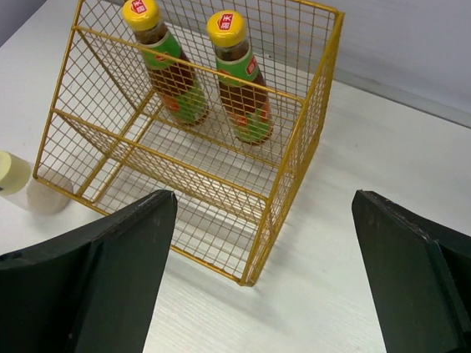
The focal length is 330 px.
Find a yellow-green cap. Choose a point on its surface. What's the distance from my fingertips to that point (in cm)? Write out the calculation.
Where the fingertips would meet: pixel (262, 197), depth ≈ 14.9 cm
Yellow-green cap: pixel (13, 173), depth ≈ 38.0 cm
Forward = object depth - fingertip depth = 38.0 - 14.9 = 23.1 cm
Right of the fingertips ≈ -29.1 cm
Down from the fingertips ≈ 0.6 cm
Straight-line distance = sqrt(forward^2 + right^2 + down^2) = sqrt(23.1^2 + (-29.1)^2 + 0.6^2) = 37.2 cm
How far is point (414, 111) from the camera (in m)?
0.48
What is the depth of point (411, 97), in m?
0.51
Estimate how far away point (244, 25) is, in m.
0.28
